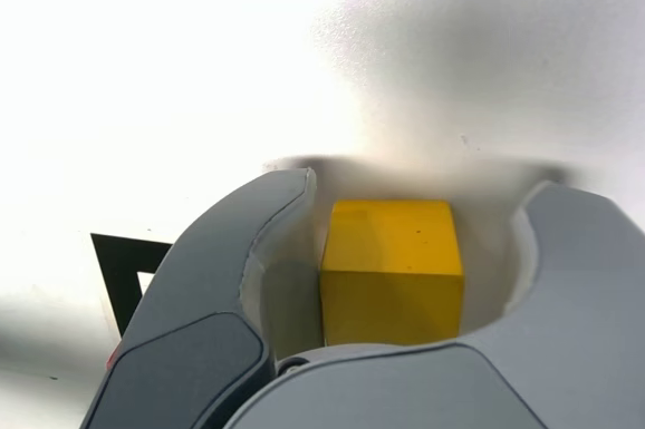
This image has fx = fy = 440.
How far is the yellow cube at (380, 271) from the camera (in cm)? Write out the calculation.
True span ≈ 3.8 cm
Edge pixels: (321, 271), (462, 271)
Span in the image = 462 - 321 = 141 px
Distance from the camera = focal length × true span / span in the image = 440 × 3.8 / 141 = 11.9 cm
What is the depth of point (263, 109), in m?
0.142
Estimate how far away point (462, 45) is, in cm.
12.2
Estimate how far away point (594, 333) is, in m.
0.061
